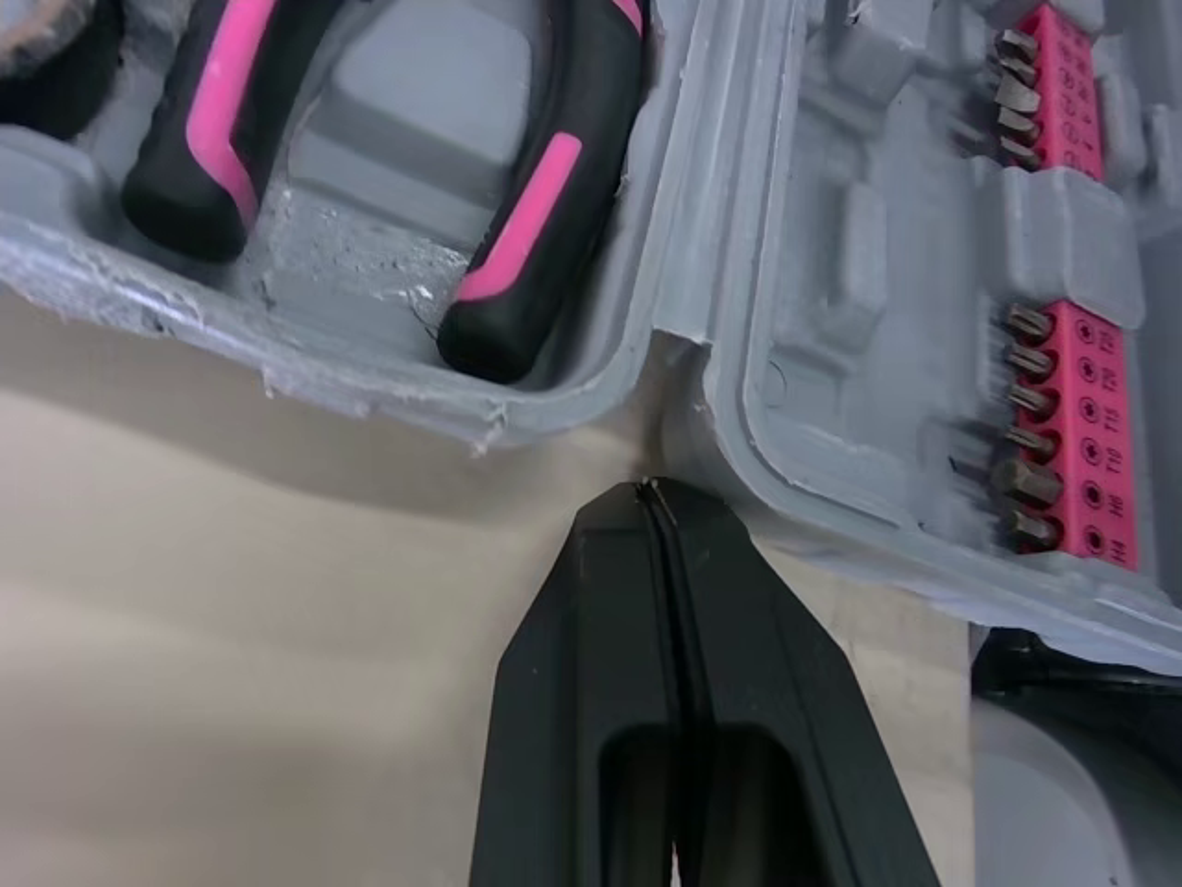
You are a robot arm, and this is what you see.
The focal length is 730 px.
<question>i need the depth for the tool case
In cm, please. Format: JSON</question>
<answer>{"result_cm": 9.6}</answer>
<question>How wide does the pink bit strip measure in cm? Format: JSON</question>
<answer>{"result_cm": 2.2}</answer>
